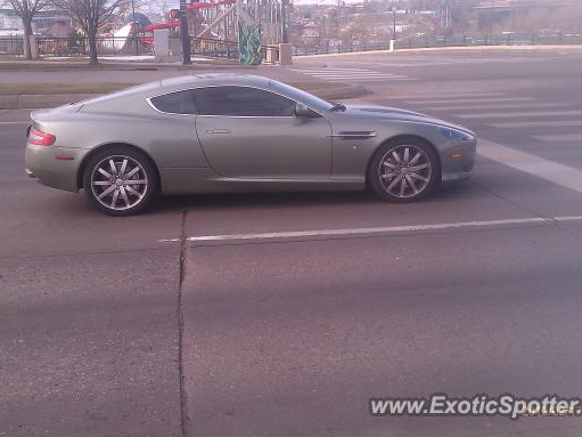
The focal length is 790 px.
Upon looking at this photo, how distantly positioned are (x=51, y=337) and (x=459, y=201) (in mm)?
5144

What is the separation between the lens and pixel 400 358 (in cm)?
483

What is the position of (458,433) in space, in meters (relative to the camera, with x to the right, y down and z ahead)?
(0.85, 1.09, 4.03)

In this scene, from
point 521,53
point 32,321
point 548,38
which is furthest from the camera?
point 548,38

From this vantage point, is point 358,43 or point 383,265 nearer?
point 383,265

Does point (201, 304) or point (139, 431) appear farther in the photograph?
point (201, 304)

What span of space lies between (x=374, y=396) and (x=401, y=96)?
18.0 metres

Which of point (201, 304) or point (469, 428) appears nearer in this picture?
point (469, 428)

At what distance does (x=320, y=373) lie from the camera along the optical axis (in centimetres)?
463

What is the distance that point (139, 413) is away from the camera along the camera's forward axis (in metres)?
4.20

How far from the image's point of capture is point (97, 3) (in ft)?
106

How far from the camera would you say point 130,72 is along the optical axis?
29.1m

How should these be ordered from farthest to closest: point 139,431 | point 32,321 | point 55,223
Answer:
point 55,223 > point 32,321 > point 139,431

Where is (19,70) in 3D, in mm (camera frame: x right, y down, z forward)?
(-10296, -5624, 29846)

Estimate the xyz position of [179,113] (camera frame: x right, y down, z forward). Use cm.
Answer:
(-118, -111, 833)

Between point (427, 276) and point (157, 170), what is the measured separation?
10.7ft

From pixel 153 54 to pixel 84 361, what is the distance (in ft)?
153

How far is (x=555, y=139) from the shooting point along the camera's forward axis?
43.1ft

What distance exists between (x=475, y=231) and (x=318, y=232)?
1.51 m

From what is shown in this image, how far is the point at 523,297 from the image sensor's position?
5.81 m

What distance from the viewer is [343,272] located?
644cm

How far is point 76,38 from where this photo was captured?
156 feet

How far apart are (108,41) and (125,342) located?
52.9 metres
